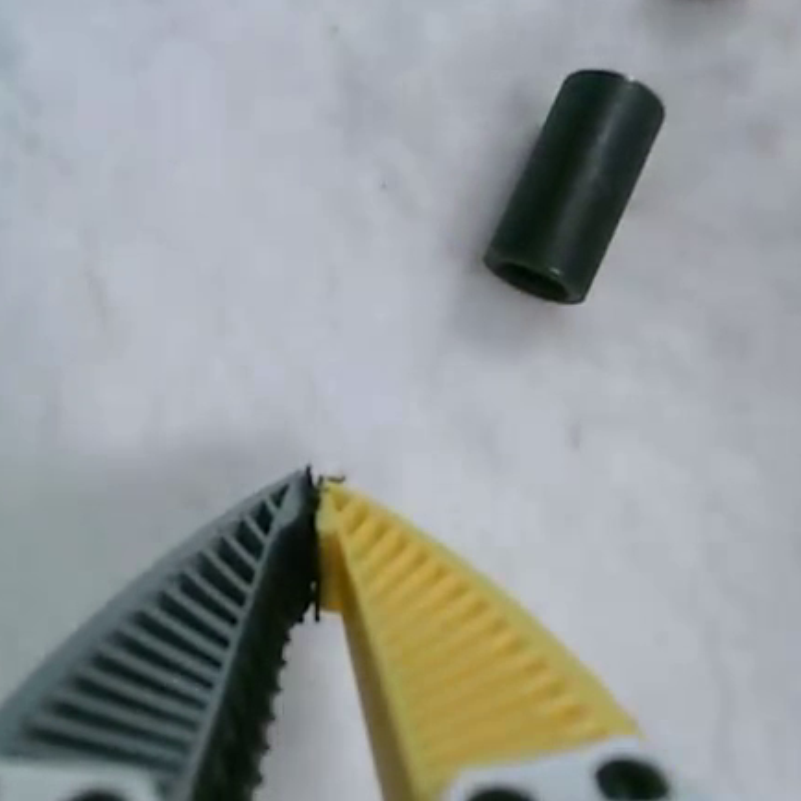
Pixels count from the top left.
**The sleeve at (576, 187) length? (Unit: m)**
About 0.037 m

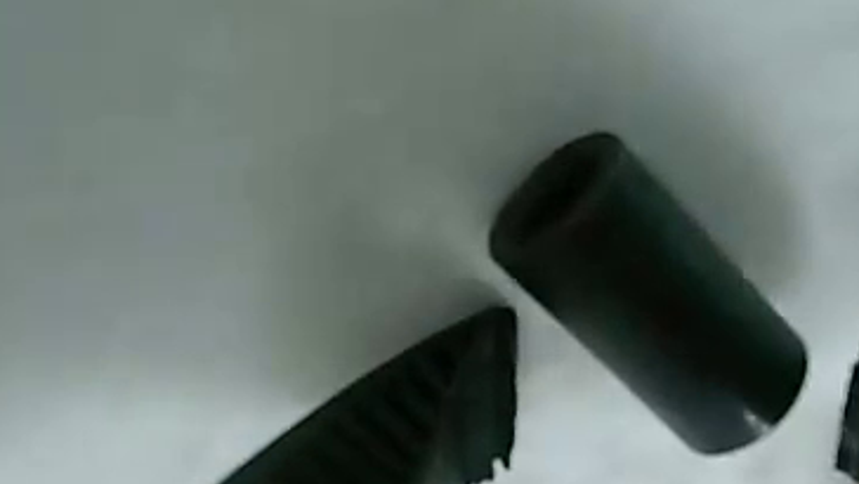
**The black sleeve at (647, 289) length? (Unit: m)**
About 0.043 m

